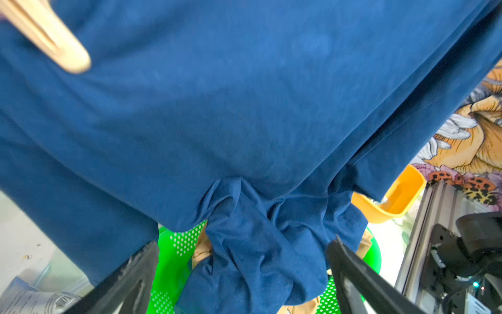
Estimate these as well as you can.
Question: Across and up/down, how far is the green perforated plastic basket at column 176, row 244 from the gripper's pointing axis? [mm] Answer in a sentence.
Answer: The alignment correction needed for the green perforated plastic basket at column 176, row 244 in the gripper's frame is 119mm left and 184mm down.

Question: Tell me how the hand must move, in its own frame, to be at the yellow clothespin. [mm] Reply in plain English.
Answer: To get to the yellow clothespin: 73mm left, 87mm up and 21mm forward.

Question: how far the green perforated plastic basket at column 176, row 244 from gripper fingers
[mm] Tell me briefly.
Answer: roughly 261mm

